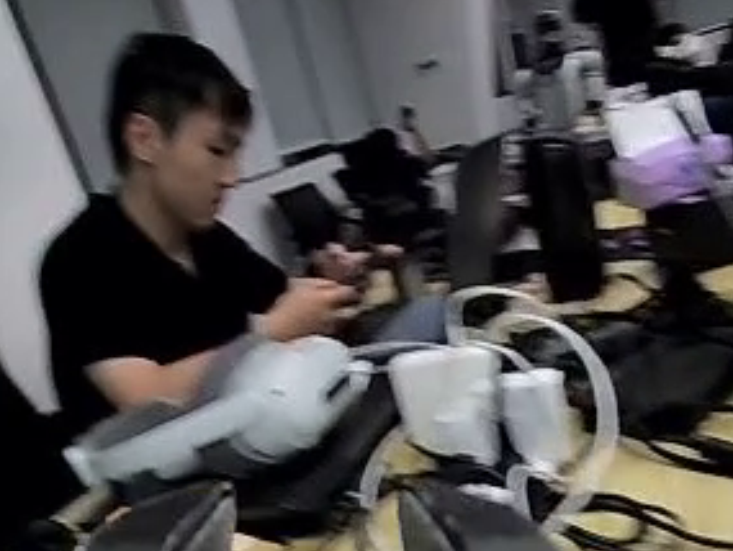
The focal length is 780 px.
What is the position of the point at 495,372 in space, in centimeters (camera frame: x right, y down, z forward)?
(9.6, 7.2, 58.5)

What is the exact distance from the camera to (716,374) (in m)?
0.653

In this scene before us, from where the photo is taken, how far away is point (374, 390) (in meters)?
0.819

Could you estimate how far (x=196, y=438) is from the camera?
667 mm

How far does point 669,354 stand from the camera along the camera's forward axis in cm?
72.1

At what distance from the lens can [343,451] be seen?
688 mm

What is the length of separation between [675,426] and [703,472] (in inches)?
2.69

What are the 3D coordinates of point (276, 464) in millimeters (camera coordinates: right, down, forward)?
(-81, 169, 684)

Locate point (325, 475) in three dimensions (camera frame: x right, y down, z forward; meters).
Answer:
(-0.035, 0.170, 0.654)

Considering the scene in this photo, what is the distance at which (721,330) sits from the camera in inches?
29.46

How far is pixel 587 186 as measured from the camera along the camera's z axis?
1.119 metres

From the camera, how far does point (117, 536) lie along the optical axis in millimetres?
74

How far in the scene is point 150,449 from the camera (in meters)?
0.700
